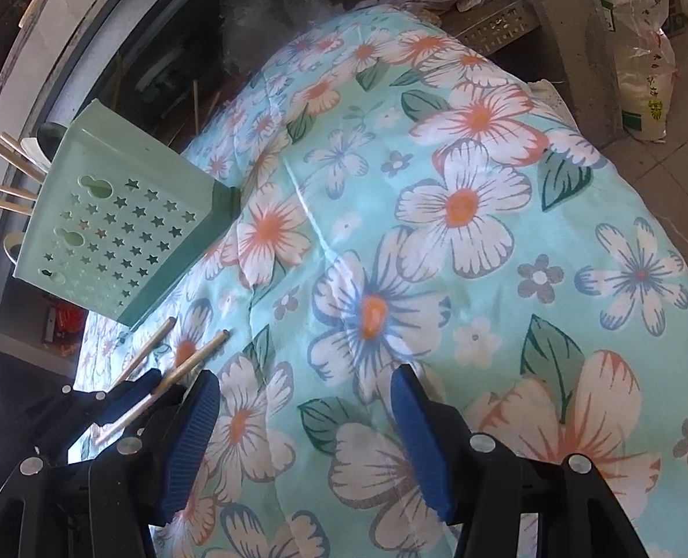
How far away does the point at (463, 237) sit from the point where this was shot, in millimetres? 139 millimetres
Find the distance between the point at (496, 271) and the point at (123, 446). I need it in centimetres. 13.2 centimetres
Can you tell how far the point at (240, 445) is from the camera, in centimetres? 15.0 centimetres
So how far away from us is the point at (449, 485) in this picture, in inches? 2.7 inches
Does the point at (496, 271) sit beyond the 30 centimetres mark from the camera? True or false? false
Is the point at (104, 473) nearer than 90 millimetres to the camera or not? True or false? true
